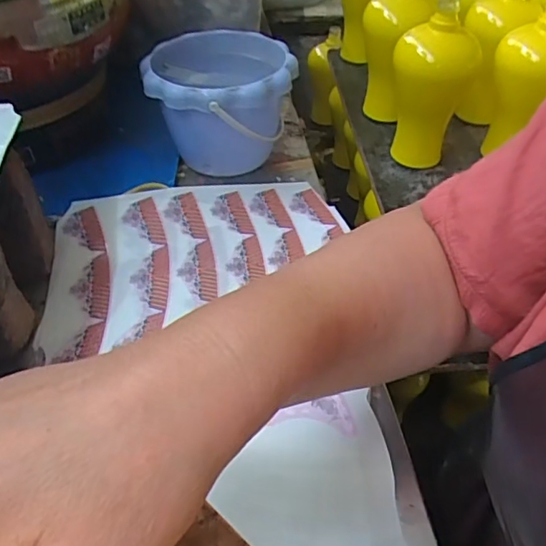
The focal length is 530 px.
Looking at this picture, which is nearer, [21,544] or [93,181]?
[21,544]

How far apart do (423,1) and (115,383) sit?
2.393 ft

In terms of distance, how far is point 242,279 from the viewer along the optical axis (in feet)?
1.53

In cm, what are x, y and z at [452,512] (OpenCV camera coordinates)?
(12.3, 16.4, 36.0)

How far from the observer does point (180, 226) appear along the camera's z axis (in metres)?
0.51

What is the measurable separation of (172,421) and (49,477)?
3.5 centimetres

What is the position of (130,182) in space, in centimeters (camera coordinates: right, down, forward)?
(-16.0, -10.2, 59.0)

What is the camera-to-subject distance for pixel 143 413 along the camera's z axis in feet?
0.50

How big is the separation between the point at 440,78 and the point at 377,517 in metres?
0.48

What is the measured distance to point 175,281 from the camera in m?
0.47

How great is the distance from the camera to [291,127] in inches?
25.57

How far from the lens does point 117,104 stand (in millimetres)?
702

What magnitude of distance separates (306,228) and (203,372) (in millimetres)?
360

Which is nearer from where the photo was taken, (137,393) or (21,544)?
(21,544)

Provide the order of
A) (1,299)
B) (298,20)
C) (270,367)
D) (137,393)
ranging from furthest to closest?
(298,20), (1,299), (270,367), (137,393)

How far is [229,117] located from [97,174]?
19.3cm

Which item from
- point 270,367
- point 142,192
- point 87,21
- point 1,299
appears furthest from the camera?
point 142,192

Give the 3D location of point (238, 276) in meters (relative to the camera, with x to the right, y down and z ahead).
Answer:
(-0.031, 0.003, 0.471)

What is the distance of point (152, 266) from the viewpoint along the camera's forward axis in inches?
18.84

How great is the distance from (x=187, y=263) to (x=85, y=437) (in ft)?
1.12

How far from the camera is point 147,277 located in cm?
47.0

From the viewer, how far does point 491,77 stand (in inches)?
25.18

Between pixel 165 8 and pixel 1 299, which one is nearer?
pixel 1 299
